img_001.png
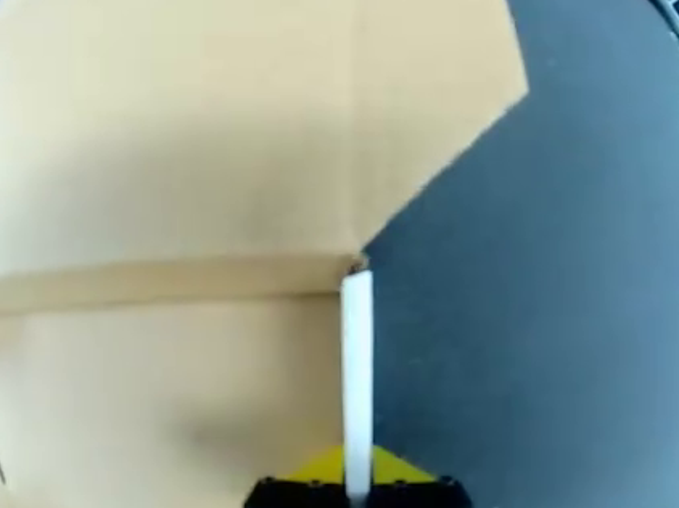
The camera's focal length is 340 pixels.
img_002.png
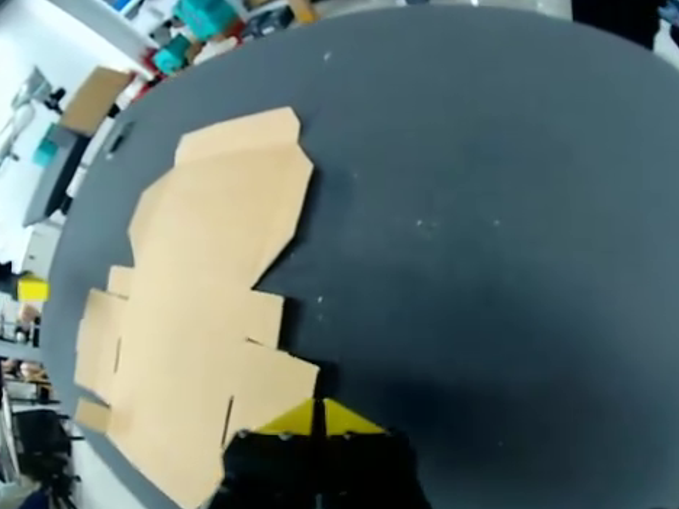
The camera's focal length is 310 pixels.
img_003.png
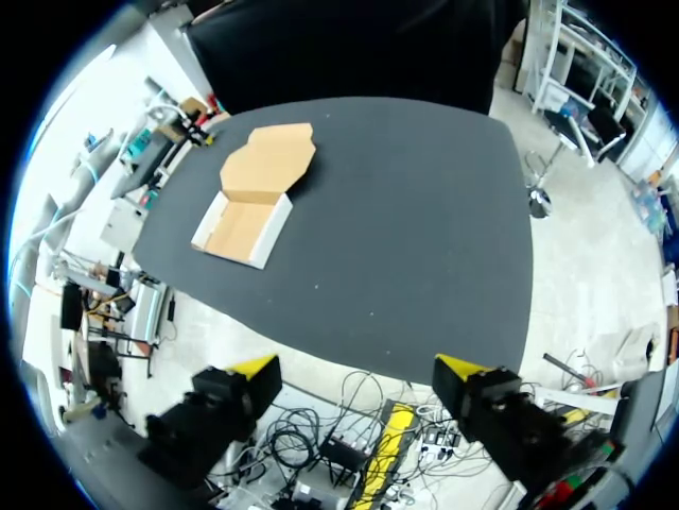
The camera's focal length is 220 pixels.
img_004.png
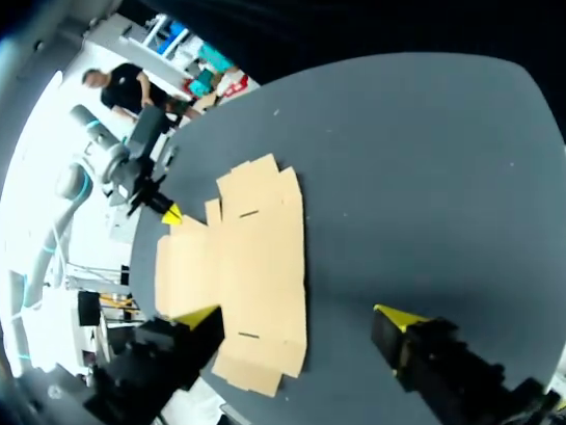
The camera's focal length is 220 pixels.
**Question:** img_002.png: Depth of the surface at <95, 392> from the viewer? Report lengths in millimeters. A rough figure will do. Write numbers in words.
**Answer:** two hundred seventy millimetres

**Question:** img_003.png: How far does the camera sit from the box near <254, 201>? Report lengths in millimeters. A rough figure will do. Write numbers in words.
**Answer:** four hundred thirty millimetres

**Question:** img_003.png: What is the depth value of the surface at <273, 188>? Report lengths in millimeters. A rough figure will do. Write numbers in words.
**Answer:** three hundred eighty-eight millimetres

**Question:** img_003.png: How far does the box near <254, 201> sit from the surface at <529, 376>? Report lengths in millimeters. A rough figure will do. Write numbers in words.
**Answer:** one thousand four hundred sixteen millimetres

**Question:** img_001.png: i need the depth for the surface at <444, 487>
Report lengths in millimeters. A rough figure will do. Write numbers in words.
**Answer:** sixty-one millimetres

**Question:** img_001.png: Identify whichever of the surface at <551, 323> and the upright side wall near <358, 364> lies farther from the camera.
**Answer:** the surface at <551, 323>

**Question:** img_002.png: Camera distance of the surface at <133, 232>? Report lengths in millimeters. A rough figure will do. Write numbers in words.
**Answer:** three hundred eighteen millimetres

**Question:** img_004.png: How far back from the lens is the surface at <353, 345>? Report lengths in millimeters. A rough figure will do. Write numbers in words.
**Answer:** two hundred three millimetres

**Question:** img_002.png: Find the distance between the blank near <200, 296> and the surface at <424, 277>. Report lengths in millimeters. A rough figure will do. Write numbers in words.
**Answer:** one hundred eighty-eight millimetres

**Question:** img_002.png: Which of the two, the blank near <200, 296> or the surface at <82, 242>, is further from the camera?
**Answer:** the surface at <82, 242>

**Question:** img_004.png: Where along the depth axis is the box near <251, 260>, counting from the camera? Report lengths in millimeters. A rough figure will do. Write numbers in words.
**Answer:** three hundred twenty-eight millimetres

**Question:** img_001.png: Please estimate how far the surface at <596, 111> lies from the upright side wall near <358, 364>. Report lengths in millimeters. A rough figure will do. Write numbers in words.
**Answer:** one hundred eighty-eight millimetres

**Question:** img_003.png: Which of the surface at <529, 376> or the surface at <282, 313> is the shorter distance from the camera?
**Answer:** the surface at <282, 313>

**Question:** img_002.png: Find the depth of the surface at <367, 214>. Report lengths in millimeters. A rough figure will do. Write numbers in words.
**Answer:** two hundred fifteen millimetres

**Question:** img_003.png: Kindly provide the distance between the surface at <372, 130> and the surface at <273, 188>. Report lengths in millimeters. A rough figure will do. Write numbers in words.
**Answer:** two hundred seventy-nine millimetres

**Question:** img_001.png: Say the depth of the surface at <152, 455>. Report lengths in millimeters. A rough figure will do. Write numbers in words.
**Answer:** ninety-two millimetres

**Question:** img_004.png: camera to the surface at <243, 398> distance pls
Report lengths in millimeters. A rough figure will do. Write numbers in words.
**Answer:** two hundred fifty-nine millimetres

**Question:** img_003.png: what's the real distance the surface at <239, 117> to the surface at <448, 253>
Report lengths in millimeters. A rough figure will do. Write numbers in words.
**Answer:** nine hundred nineteen millimetres

